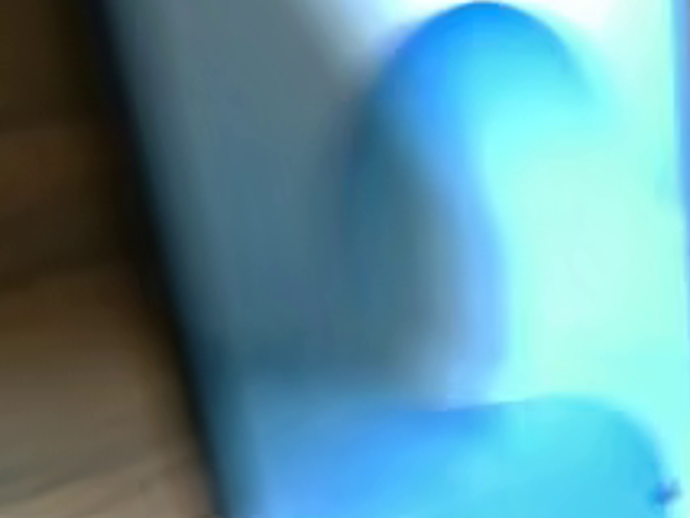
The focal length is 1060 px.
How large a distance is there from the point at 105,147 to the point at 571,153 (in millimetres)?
55

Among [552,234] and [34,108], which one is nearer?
[34,108]

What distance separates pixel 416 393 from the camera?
115mm

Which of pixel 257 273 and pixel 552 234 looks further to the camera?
pixel 552 234

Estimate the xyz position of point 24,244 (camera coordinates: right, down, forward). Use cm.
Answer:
(-2.9, -0.1, 9.4)

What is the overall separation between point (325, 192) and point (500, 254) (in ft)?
0.081

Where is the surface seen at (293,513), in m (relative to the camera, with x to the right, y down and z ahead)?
(-0.005, 0.026, 0.109)

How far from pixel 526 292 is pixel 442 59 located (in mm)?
29

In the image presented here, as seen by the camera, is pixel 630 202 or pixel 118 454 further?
pixel 630 202

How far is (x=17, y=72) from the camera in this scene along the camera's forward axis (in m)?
0.091

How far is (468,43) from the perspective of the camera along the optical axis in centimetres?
11.1

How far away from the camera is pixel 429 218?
0.112 m

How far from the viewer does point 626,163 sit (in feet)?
0.422

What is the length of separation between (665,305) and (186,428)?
2.60 inches

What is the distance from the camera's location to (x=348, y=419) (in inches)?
4.34

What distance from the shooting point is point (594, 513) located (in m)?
0.134

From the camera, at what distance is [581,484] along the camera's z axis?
0.434 feet

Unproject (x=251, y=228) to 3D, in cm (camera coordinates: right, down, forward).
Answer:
(-0.9, -0.3, 10.1)

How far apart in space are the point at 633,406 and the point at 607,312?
0.048ft

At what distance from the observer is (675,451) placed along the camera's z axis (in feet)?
0.469

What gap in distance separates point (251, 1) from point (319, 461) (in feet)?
0.153
